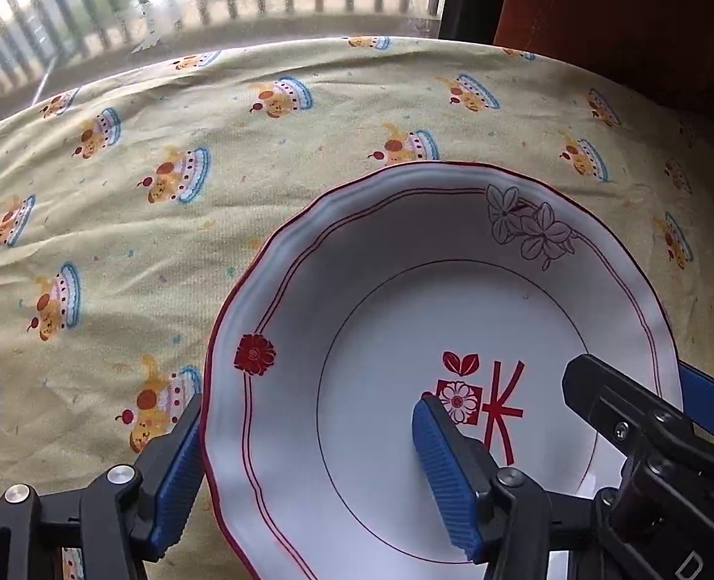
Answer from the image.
Figure out the depth difference between point (147, 144) and the closer point (289, 432)
A: 21mm B: 70mm C: 39mm D: 12mm
B
Distance of point (184, 18) from the lens?
A: 1386mm B: 2825mm
A
Please estimate how far point (147, 144) lies from point (623, 171).
A: 42mm B: 81mm C: 294mm D: 154mm
C
What's the depth to point (198, 166)?
A: 114mm B: 173mm
B
